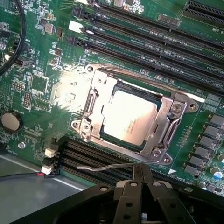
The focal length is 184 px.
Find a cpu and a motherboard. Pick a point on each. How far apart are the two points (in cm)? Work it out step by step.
Cpu: pixel (128, 116), depth ≈ 15.9 cm
Motherboard: pixel (65, 77), depth ≈ 16.7 cm
Offset in the image plane ≈ 6.7 cm
Depth offset = 16.7 − 15.9 = 0.8 cm
Distance = √(offset in the image plane² + depth offset²) = √(6.7² + 0.8²) = 6.7 cm
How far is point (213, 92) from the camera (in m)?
0.148
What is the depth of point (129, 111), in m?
0.157
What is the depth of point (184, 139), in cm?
16.5
